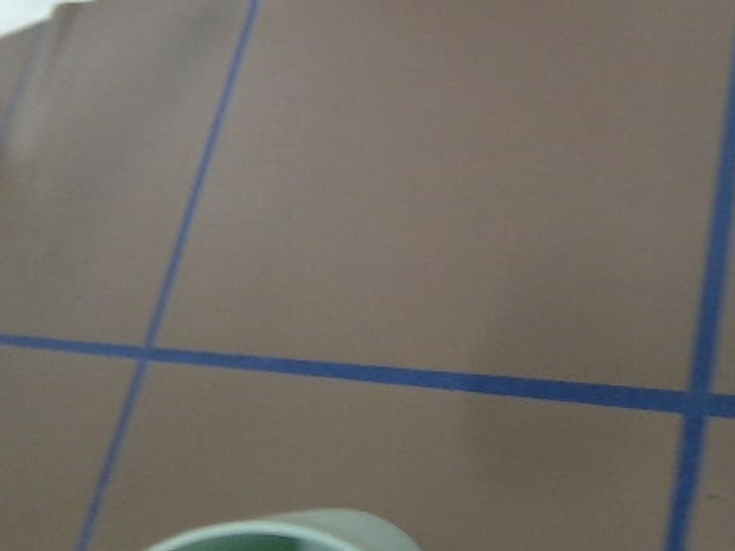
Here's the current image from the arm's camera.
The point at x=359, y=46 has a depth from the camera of 0.440 m.
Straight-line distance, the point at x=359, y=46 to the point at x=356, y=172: 0.089 m.
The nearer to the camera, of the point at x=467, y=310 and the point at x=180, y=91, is the point at x=467, y=310.
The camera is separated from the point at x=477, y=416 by 0.316 m.
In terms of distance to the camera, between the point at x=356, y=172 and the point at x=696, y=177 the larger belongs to the point at x=356, y=172.
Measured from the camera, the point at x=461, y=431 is 0.317 m away.
